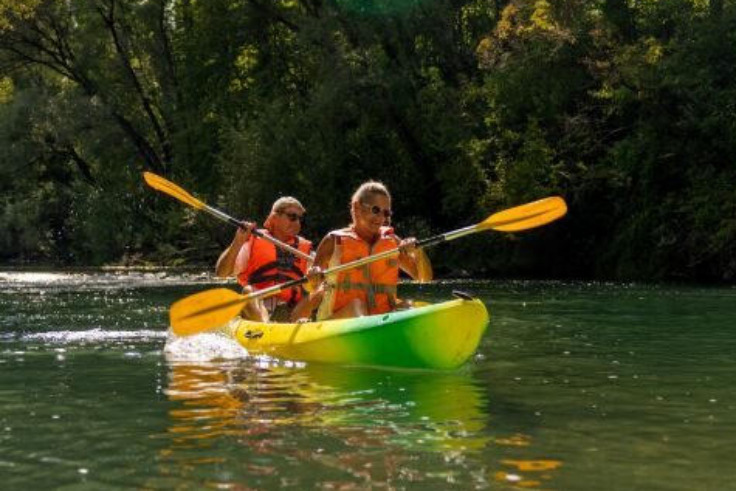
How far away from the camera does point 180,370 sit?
8.22 metres

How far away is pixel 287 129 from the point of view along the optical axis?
25.4m

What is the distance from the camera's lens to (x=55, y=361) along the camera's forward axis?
8790 millimetres

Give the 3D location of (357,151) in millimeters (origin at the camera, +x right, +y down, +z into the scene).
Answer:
(-233, -2044, 25085)

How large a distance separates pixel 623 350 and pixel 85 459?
5.44 m

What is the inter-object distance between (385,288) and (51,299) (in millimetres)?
9670

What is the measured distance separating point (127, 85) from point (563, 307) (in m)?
22.7

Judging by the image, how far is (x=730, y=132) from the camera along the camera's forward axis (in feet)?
66.9

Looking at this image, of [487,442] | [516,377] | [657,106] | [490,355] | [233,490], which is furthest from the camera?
[657,106]

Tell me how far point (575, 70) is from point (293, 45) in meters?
10.9

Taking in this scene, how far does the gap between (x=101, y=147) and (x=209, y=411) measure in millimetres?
28477

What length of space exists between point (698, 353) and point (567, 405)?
9.60ft

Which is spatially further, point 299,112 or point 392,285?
point 299,112

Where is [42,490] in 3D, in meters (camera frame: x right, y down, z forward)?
(-1.21, 0.91, 4.32)

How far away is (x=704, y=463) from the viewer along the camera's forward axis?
15.3 feet

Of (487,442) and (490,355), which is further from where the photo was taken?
(490,355)

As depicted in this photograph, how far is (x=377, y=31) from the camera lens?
24717 millimetres

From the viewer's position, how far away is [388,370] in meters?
8.05

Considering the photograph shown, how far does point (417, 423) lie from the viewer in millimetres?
5800

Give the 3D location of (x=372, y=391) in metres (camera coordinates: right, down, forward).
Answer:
(0.03, 0.89, 7.06)

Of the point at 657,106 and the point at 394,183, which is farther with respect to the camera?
the point at 394,183

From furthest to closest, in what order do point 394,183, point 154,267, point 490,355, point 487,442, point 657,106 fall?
point 154,267
point 394,183
point 657,106
point 490,355
point 487,442

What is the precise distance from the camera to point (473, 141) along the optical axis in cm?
2289
